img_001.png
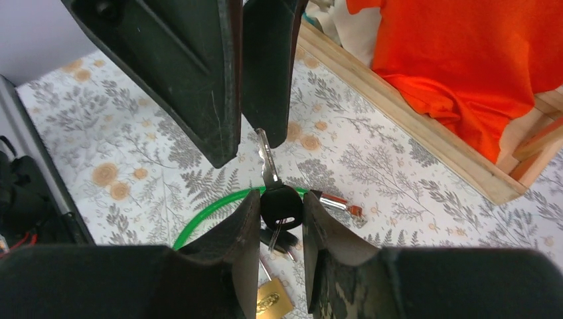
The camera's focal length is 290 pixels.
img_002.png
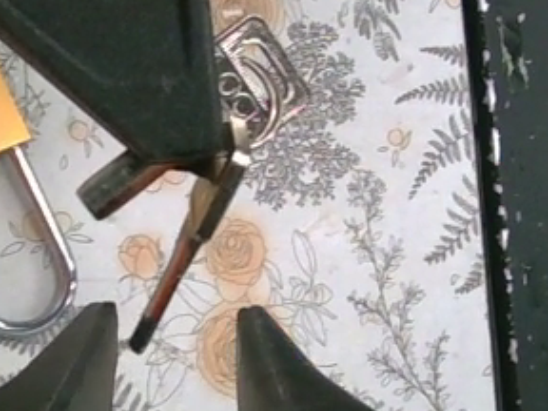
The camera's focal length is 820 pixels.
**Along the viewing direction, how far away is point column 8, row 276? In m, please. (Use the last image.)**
About 0.316 m.

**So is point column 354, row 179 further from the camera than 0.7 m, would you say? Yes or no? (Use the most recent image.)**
No.

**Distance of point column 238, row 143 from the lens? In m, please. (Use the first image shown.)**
About 0.116 m.

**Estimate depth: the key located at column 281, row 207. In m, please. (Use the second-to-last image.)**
About 0.148 m.

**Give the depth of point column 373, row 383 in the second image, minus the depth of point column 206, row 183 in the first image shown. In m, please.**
-0.091 m.

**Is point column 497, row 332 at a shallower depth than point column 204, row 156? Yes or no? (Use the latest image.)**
No.

